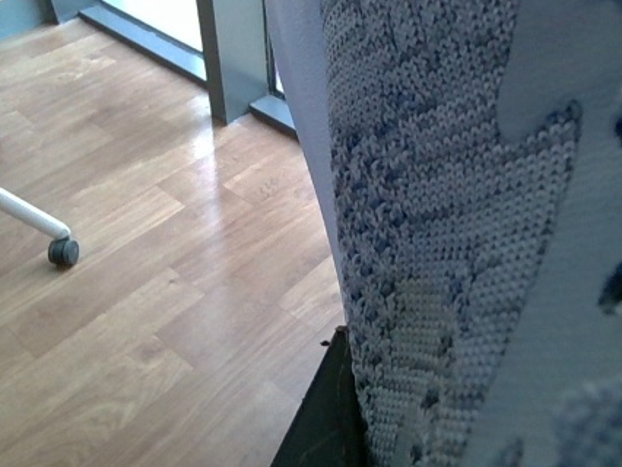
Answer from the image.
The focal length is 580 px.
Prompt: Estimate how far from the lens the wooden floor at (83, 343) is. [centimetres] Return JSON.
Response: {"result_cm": 94.8}

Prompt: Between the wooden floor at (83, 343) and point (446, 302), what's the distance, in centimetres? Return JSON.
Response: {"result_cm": 97.2}

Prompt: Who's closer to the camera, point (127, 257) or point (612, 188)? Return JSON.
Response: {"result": "point (612, 188)"}

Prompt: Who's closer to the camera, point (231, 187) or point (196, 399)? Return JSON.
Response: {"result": "point (196, 399)"}

